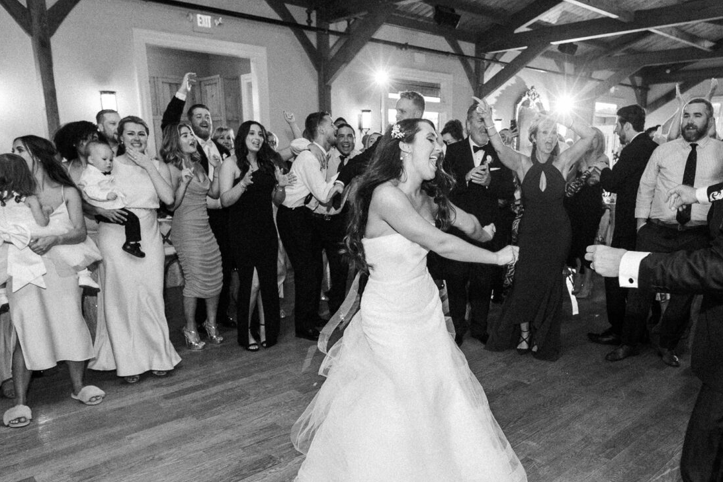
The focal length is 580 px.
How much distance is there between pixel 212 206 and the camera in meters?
4.42

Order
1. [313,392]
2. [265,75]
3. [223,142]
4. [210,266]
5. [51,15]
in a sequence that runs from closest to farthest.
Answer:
1. [313,392]
2. [210,266]
3. [223,142]
4. [51,15]
5. [265,75]

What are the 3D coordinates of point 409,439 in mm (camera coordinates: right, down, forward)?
(179, 729, 2054)

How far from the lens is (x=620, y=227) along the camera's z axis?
13.9 feet

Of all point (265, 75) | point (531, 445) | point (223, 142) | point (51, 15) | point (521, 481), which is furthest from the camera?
point (265, 75)

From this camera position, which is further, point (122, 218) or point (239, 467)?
point (122, 218)

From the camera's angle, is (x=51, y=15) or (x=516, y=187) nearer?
(x=516, y=187)

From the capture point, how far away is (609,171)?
4447 mm

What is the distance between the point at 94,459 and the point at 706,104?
4.00 m

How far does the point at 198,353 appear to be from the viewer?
4262 millimetres

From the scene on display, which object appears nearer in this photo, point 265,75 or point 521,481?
point 521,481

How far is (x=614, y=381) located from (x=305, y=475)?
2231 millimetres

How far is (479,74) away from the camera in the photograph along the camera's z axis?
37.2 feet

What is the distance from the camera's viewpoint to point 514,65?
427 inches

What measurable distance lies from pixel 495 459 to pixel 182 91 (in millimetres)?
3087

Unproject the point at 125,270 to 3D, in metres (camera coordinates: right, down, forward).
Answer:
(-1.43, 0.19, 3.65)

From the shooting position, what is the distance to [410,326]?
2197 mm

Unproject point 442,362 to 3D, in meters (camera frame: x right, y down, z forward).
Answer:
(0.32, 0.48, 2.23)

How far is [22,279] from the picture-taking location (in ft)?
10.3

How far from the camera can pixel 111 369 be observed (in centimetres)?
377

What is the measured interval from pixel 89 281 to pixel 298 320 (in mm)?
1607

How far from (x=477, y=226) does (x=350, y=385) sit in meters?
0.87

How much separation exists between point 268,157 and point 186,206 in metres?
0.68
